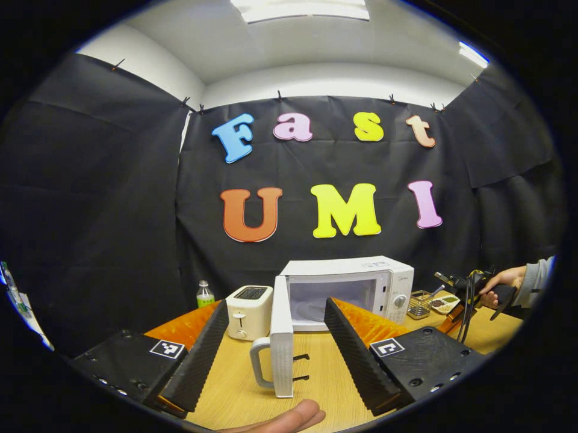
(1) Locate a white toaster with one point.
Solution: <248, 310>
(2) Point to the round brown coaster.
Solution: Round brown coaster not visible
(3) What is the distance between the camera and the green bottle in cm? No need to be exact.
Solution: 52
